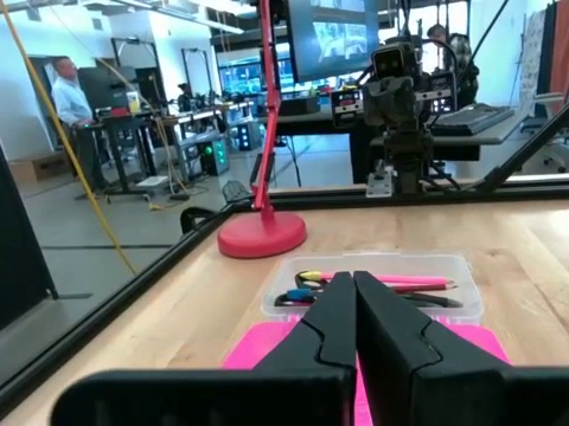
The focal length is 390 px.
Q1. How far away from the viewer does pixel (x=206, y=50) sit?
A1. about 5.38 m

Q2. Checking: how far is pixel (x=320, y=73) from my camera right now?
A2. about 1.29 m

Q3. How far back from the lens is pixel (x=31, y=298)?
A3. about 2.45 m

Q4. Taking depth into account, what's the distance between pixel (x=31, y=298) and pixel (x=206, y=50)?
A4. about 4.06 m

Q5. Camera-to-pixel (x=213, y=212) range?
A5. about 0.78 m

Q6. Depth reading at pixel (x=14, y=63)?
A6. about 4.90 m

